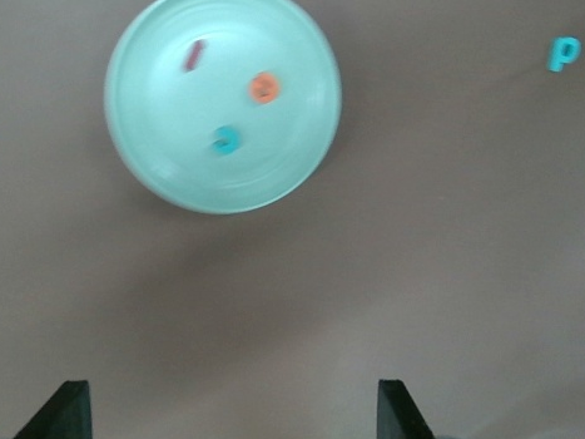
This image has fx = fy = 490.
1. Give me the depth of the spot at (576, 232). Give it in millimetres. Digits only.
574
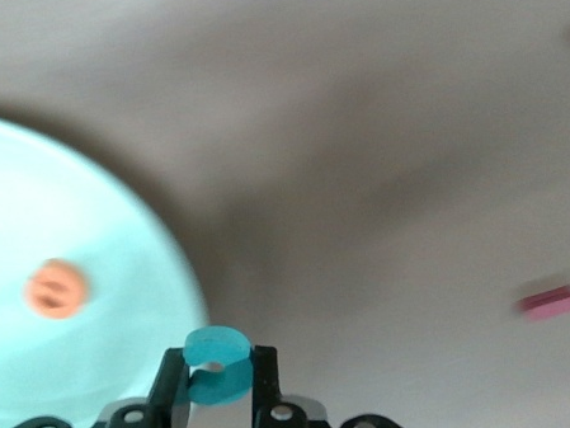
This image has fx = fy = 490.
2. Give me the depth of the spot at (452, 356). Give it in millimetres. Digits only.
257
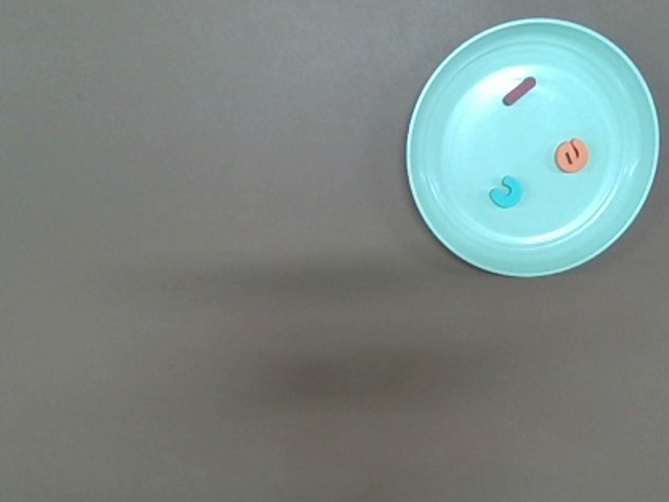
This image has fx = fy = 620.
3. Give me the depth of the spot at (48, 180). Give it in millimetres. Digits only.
529
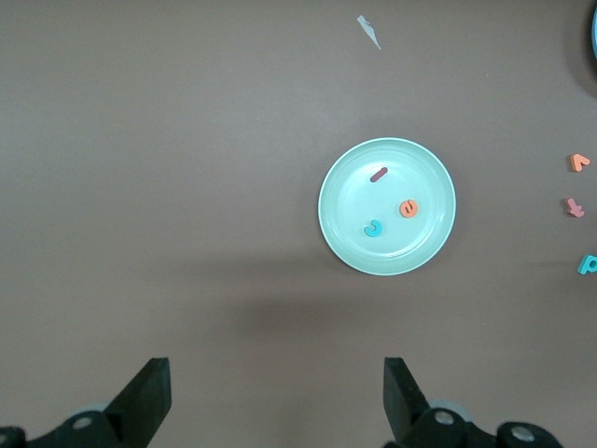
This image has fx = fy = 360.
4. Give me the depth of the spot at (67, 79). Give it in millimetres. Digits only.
512
